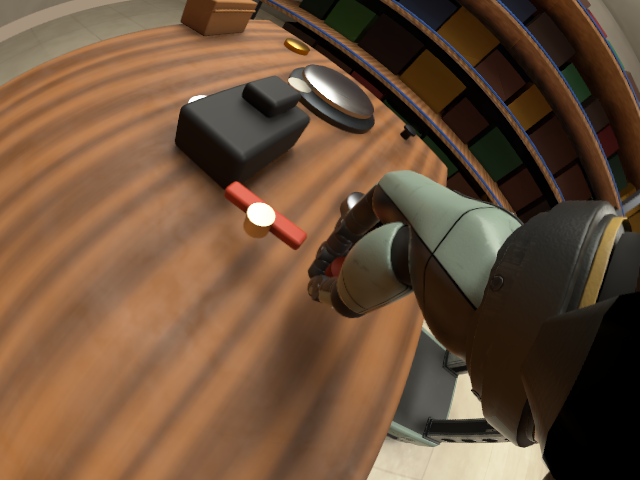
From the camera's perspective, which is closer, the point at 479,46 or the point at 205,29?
the point at 205,29

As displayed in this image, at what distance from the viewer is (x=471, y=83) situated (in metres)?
1.772

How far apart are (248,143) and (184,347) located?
17.5 centimetres

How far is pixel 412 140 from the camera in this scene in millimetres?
573

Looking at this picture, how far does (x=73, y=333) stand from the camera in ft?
0.387

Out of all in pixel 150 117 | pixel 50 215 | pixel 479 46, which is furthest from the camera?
pixel 479 46

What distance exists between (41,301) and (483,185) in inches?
79.89

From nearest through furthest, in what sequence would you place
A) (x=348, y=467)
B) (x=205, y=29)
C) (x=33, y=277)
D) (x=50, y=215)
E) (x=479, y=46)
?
1. (x=33, y=277)
2. (x=50, y=215)
3. (x=348, y=467)
4. (x=205, y=29)
5. (x=479, y=46)

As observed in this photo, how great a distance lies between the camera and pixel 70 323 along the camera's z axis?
0.119 metres

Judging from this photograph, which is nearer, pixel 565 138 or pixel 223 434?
pixel 223 434

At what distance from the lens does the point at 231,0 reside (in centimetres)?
32.1

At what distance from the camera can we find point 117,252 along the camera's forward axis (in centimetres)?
16.3

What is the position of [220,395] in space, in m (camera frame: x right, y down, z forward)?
(-0.074, 0.116, 0.160)

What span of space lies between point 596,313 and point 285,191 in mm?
286

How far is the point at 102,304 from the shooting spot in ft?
0.462

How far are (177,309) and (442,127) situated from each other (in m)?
1.948

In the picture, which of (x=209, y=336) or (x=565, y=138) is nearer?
(x=209, y=336)

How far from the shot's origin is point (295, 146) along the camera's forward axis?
1.078 feet

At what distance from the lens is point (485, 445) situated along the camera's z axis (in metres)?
1.270

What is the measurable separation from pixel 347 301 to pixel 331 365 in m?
0.137

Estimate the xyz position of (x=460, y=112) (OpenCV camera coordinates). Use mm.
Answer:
(1083, -982, 1630)

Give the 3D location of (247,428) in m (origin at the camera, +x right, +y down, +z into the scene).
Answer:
(-0.055, 0.144, 0.157)

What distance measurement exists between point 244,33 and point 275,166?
0.414m
